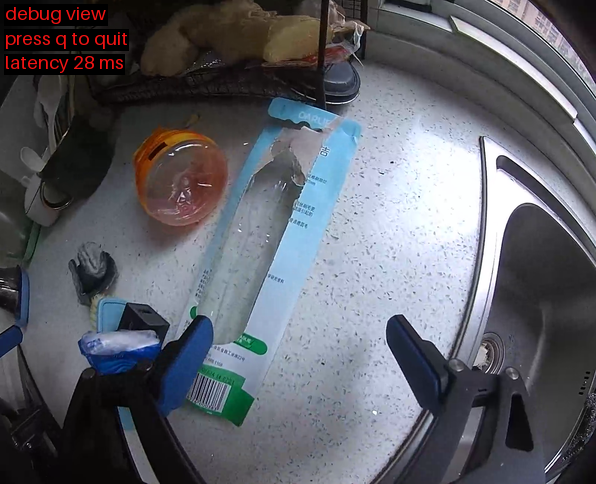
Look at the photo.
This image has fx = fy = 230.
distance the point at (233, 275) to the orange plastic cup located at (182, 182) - 0.069 m
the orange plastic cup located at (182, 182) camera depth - 0.127 m
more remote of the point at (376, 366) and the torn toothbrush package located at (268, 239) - The torn toothbrush package located at (268, 239)
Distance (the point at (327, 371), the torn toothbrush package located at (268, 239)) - 0.089 m
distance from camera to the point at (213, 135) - 0.171 m
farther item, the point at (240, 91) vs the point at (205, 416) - The point at (240, 91)
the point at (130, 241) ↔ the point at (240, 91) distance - 0.158 m
